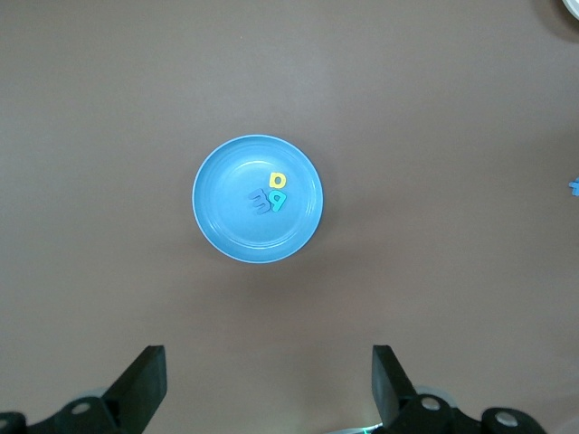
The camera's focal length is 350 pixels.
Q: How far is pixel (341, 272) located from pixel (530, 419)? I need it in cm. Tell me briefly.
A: I'd say 48.8 cm.
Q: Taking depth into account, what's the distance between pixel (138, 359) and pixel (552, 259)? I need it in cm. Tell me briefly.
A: The distance is about 68.0 cm.
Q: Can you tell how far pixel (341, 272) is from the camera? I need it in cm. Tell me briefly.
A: That's 58.3 cm.
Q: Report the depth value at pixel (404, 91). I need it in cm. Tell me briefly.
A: It's about 52.8 cm away.
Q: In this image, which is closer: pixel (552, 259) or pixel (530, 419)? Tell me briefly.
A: Pixel (530, 419).
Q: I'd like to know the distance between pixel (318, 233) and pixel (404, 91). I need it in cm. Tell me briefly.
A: approx 25.4 cm
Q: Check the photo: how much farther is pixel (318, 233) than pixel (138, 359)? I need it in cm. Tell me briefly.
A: by 43.3 cm
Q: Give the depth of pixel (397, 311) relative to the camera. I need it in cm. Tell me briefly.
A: Looks like 60.1 cm.
